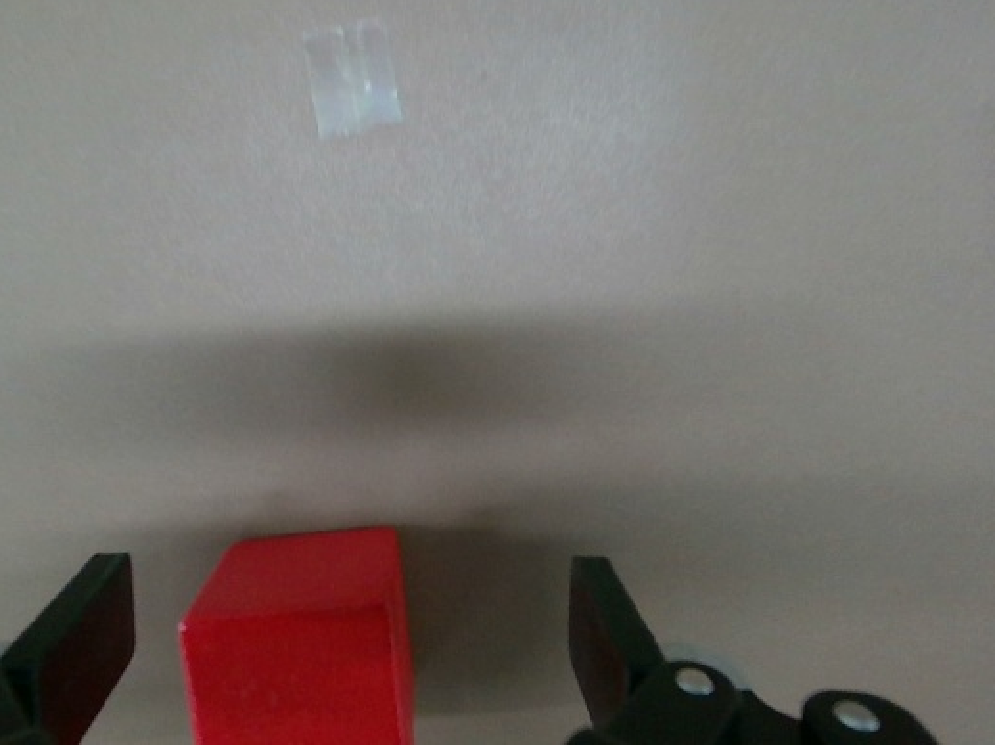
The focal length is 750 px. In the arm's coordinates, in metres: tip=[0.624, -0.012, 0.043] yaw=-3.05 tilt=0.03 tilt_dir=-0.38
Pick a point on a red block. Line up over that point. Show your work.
Red block: pixel (294, 631)
Where the gripper would land: (369, 498)
Error right in the picture ≈ -0.015 m
Error up in the picture ≈ -0.016 m
Picture right, in the arm's axes = (cos(yaw), sin(yaw)) = (cos(-3.05), sin(-3.05)) = (-0.996, -0.091)
Picture up, in the arm's axes = (-sin(yaw), cos(yaw)) = (0.091, -0.996)
Move = error right · picture right + error up · picture up = -0.015 · (-0.996, -0.091) + (-0.016) · (0.091, -0.996) = (0.013, 0.017) m
Goal = tip + move = (0.624, -0.012) + (0.013, 0.017) = (0.637, 0.005) m
Length of the move = √(0.013² + 0.017²) = 0.021 m
Lined up already (within 0.02 m)? 0.021 ≥ 0.02, so no
